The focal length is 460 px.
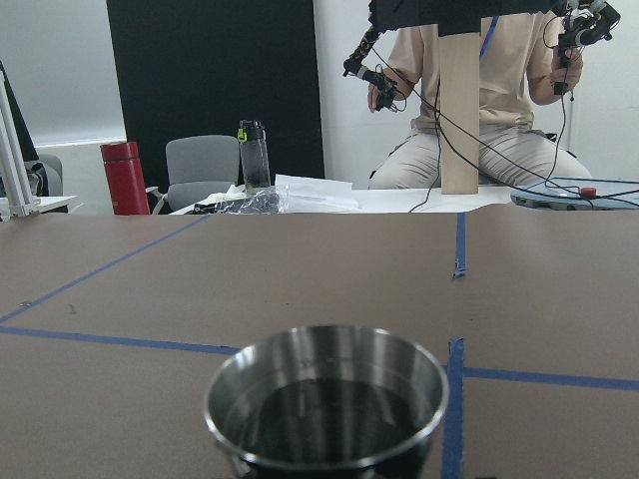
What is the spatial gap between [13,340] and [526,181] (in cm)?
136.3

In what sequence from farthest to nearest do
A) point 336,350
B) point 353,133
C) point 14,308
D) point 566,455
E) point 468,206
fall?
point 353,133, point 468,206, point 14,308, point 566,455, point 336,350

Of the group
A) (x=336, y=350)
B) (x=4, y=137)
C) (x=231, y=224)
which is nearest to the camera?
(x=336, y=350)

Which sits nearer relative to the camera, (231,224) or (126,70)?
(231,224)

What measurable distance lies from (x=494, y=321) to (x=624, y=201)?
0.728m

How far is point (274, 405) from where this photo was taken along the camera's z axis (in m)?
0.104

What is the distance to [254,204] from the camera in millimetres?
1036

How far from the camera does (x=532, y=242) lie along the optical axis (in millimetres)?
508

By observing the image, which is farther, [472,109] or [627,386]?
[472,109]

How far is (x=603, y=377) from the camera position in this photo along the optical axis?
0.895 ft

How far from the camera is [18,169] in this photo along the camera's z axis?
33.06 inches

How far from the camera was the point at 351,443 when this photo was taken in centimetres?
10.4

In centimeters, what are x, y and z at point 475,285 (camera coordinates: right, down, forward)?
(13.9, 3.9, 41.3)

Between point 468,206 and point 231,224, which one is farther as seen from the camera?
point 468,206

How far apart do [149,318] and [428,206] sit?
86.1 centimetres

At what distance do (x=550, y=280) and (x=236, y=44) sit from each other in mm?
2404

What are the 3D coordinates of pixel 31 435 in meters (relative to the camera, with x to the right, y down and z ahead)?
(-0.167, 0.112, 0.267)

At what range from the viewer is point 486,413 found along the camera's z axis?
0.252 metres

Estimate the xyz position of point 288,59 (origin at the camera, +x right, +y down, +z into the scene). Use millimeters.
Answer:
(-167, -955, 2426)

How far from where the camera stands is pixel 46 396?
30.4cm

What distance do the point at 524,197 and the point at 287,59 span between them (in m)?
1.744

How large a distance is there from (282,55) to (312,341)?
253.4cm

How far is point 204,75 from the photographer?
254.0 cm
